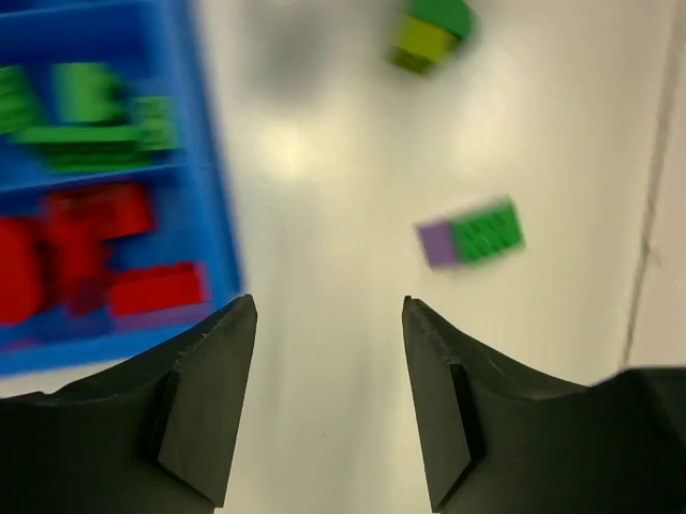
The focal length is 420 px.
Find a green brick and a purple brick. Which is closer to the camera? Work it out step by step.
Green brick: pixel (487, 232), depth ~ 26.6 cm
Purple brick: pixel (434, 235), depth ~ 29.5 cm
Depths: 26.6 < 29.5
Closer: green brick
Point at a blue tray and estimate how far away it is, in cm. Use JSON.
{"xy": [44, 24], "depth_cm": 22.0}
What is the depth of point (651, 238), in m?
0.313
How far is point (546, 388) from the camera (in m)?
0.069
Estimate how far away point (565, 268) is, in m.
0.313
